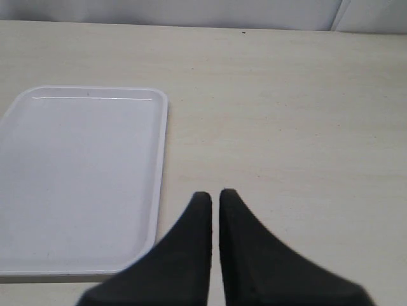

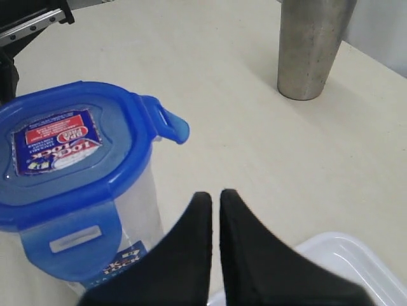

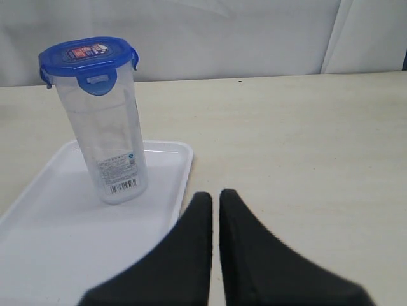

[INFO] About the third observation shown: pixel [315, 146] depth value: 48 cm
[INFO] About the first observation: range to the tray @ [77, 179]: 34 cm
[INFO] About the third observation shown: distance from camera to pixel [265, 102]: 60 cm
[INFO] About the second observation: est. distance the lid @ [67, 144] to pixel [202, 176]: 22 cm
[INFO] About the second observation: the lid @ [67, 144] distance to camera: 14 cm
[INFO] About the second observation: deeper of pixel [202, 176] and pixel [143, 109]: pixel [202, 176]
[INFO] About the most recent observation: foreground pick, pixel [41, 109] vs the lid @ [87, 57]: the lid @ [87, 57]
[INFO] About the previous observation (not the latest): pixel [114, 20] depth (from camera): 63 cm
